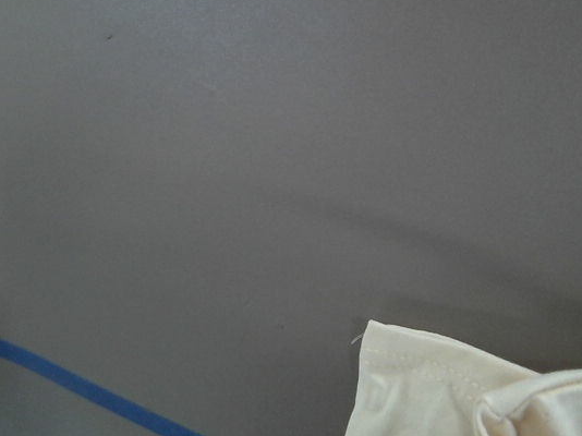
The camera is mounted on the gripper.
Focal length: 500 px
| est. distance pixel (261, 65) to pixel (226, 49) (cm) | 2.1 |
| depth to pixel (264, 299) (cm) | 26.0 |
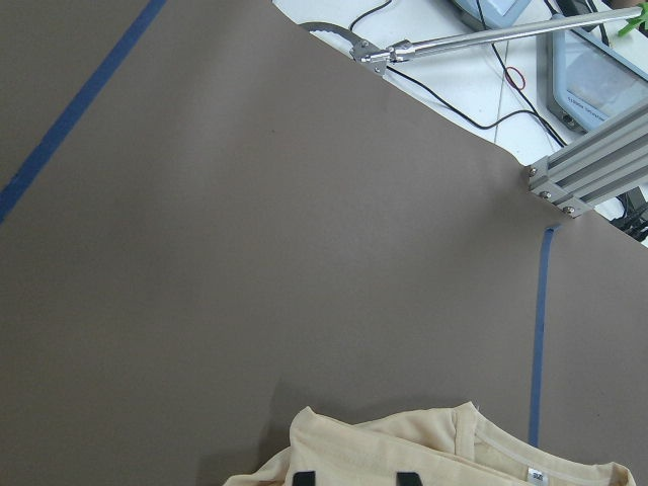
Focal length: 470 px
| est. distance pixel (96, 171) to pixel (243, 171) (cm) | 9.6 |
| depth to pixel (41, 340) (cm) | 25.0 |
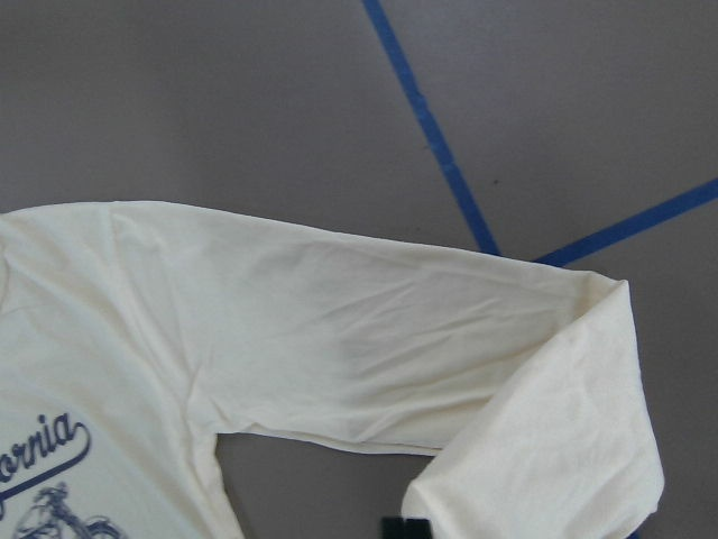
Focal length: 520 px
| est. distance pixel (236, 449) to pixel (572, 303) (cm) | 23.6 |
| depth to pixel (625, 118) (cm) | 29.6 |
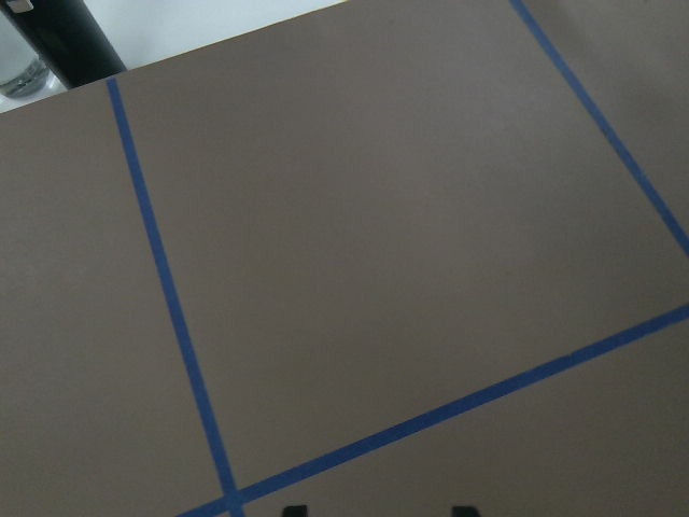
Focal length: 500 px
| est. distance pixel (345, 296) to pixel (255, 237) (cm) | 9.1 |
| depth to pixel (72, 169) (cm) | 44.8 |
